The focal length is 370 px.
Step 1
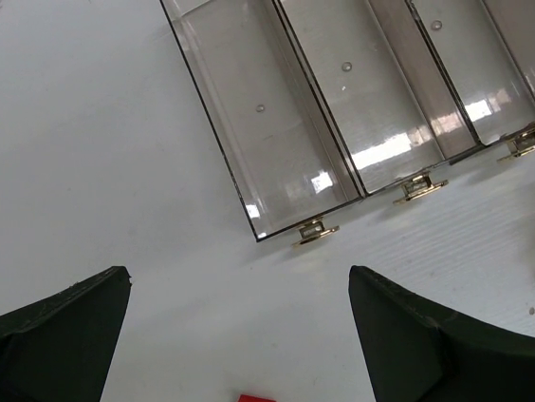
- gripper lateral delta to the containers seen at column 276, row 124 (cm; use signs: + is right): 3
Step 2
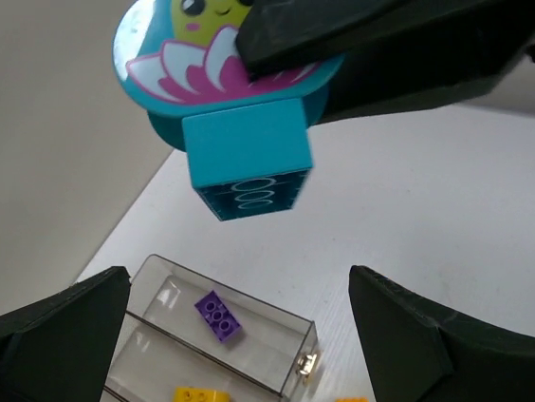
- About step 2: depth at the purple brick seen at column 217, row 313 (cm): 46
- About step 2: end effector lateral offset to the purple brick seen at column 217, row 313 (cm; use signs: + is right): -3
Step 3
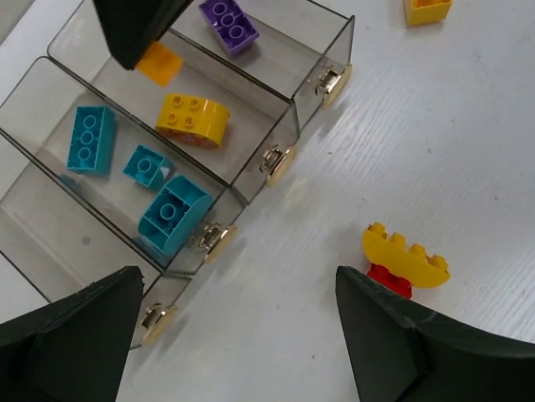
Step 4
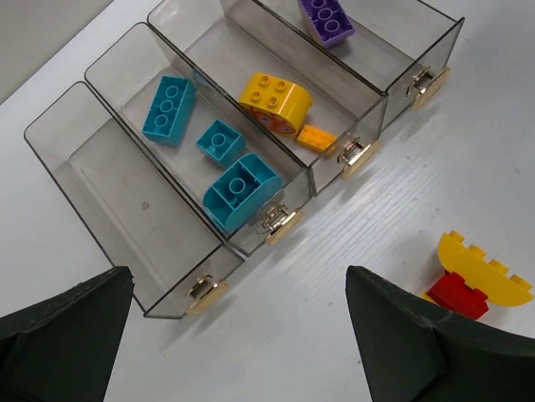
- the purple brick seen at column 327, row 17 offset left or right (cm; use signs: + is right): 8
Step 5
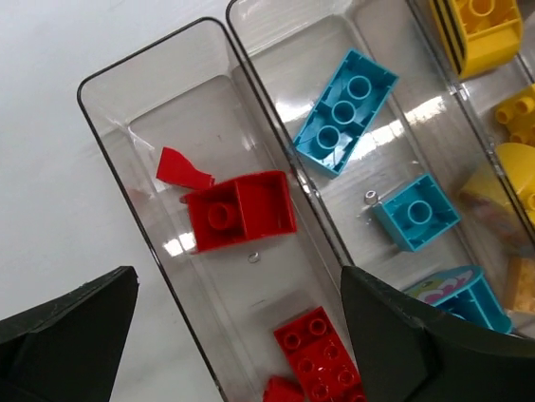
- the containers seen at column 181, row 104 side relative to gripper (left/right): left
